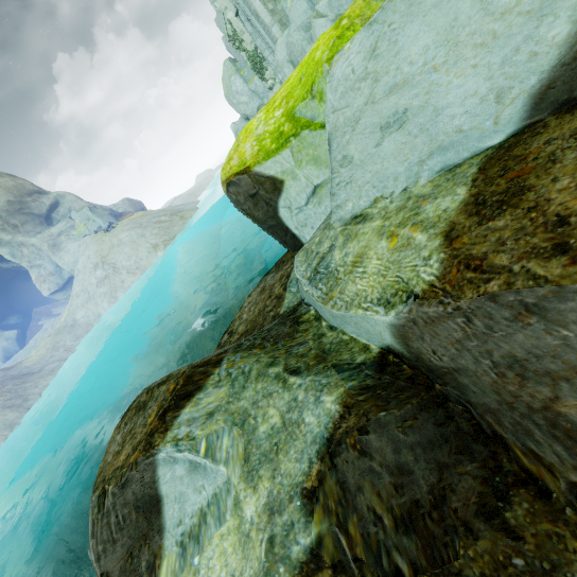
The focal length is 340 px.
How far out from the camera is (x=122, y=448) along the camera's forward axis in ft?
7.99

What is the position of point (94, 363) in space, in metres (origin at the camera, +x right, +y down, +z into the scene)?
(-17.37, 6.77, 30.21)

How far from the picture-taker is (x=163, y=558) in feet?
6.03

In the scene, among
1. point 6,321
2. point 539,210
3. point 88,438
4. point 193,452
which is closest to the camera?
point 539,210

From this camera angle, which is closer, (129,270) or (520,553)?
(520,553)

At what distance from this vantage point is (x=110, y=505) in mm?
2071

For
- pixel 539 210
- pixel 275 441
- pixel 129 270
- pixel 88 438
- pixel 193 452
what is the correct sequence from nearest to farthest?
pixel 539 210 → pixel 275 441 → pixel 193 452 → pixel 88 438 → pixel 129 270

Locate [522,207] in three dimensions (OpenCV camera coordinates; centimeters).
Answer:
(91, -31, 133)

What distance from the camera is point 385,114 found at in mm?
2066

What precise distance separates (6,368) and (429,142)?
157ft

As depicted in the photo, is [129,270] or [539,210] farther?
[129,270]

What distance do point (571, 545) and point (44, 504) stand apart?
27.6 metres

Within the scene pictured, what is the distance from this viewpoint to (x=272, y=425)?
1.84m

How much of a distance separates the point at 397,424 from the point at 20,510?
2867 centimetres

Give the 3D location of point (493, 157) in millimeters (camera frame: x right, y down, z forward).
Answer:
(1003, -636, 1686)

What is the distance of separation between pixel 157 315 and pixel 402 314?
3426 centimetres

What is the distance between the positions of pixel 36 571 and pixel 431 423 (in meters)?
25.9

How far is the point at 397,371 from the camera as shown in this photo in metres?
1.63

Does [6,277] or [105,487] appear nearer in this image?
[105,487]

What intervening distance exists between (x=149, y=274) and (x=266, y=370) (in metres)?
41.5

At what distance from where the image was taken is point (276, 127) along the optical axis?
425cm

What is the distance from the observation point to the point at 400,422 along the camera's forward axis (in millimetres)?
1424

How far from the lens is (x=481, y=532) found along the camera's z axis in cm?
113
